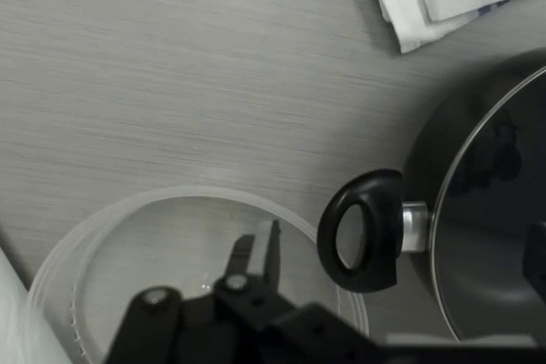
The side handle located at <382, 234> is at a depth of 27.1 cm.
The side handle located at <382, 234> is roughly 5.2 cm across.
